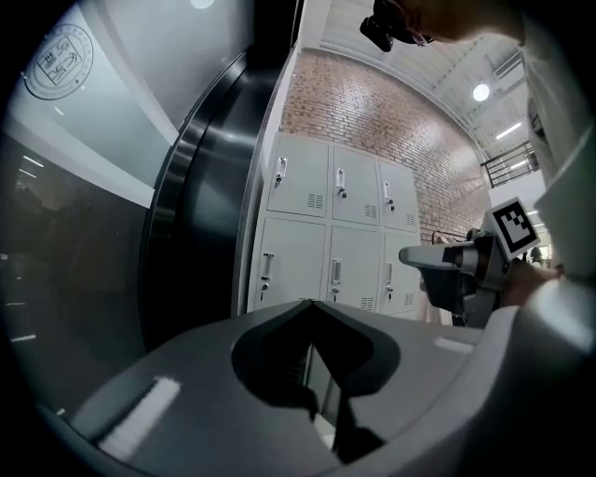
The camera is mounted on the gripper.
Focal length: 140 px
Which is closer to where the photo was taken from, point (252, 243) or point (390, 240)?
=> point (252, 243)
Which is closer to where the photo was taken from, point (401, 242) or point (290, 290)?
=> point (290, 290)
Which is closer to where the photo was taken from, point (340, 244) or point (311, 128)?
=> point (340, 244)
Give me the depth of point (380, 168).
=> 25.4 inches
